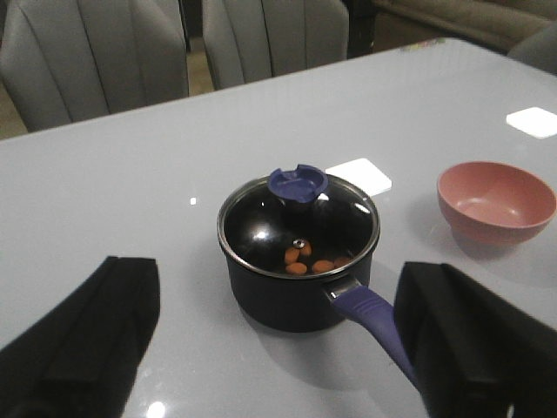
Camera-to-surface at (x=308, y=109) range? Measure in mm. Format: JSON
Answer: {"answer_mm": 883}
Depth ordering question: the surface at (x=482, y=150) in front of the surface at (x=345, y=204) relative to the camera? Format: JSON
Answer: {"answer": false}
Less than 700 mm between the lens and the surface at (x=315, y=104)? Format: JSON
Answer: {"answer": false}
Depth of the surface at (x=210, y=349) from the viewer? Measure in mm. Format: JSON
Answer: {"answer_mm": 442}
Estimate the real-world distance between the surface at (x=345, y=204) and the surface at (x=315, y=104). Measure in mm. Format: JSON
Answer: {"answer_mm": 466}
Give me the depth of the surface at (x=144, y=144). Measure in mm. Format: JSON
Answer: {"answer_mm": 785}
